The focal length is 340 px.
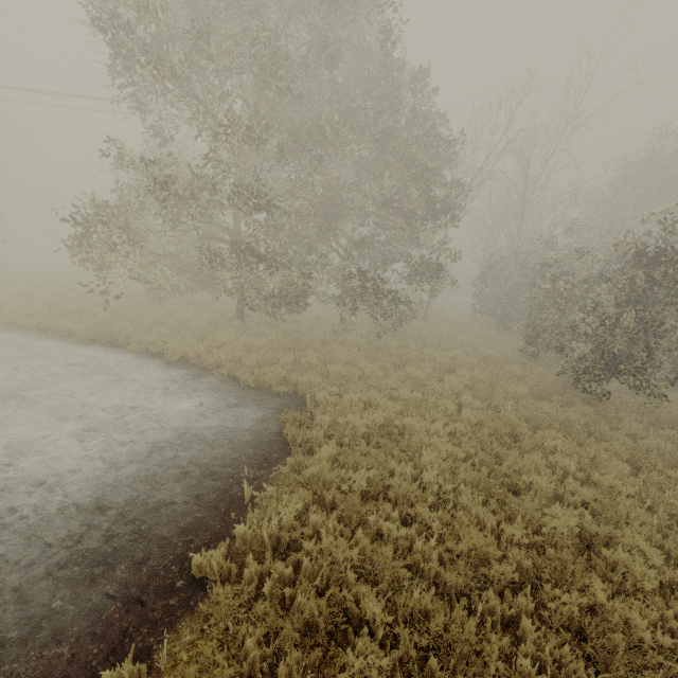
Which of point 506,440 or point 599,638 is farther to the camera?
point 506,440

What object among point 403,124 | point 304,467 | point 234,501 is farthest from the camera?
point 403,124

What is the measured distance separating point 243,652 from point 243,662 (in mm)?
175

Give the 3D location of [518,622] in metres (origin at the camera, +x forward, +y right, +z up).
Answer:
(3.95, 2.09, -3.30)

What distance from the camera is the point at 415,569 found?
445 centimetres

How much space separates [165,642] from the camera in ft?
10.4

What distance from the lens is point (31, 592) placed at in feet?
12.2

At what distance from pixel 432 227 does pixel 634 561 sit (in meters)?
12.1

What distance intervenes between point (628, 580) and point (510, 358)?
39.2 ft

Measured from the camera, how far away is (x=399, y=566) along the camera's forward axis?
410cm

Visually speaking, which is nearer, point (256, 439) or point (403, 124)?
point (256, 439)

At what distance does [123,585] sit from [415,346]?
12.7m

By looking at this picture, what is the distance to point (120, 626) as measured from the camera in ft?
11.4

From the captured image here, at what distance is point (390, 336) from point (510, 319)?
936cm

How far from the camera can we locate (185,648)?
10.9 ft

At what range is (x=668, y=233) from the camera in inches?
368

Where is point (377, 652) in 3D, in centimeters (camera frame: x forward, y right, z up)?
(322, 37, -297)

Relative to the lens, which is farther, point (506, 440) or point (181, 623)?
point (506, 440)

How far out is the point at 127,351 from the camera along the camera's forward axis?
11.3 metres

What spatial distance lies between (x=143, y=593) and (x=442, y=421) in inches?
234

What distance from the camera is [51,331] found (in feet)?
42.0

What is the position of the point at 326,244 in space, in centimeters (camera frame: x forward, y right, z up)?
(1436, -52, 402)

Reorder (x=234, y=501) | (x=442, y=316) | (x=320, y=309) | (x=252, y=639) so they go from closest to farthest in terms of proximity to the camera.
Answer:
1. (x=252, y=639)
2. (x=234, y=501)
3. (x=320, y=309)
4. (x=442, y=316)
